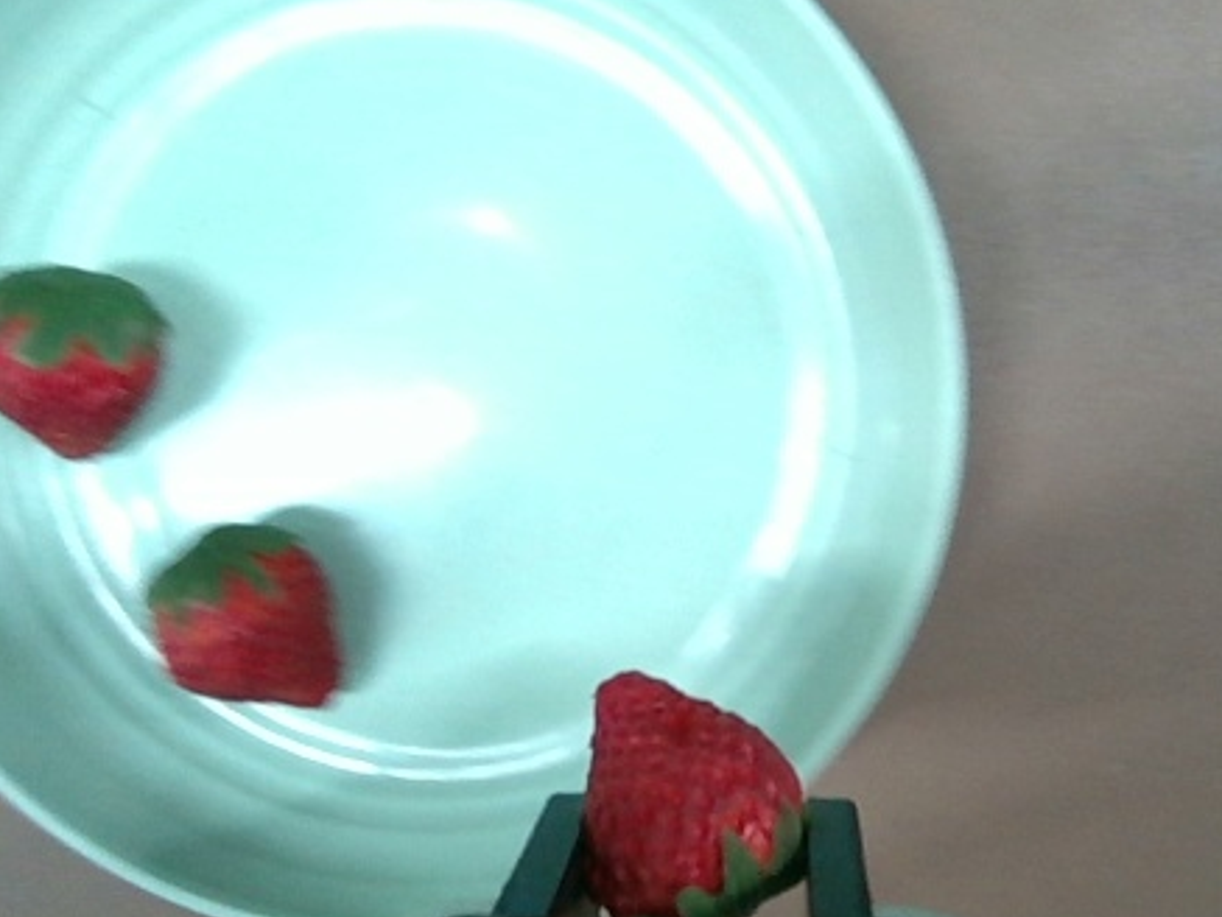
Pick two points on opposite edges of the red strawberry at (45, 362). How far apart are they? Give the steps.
Real span ~ 2.9 cm
Opposite edges: (9, 415), (107, 276)
Span in the image = sqrt((107 - 9)**2 + (415 - 276)**2) = 170 px
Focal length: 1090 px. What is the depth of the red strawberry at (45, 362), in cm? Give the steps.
Depth = focal length * real span / span in the image = 1090 * 2.9 / 170 = 18.6 cm
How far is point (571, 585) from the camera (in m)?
0.214
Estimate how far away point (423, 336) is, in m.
0.208
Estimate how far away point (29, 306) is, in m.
0.180
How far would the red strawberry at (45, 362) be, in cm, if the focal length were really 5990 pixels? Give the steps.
Depth = focal length * real span / span in the image = 5990 * 2.9 / 170 = 102.2 cm
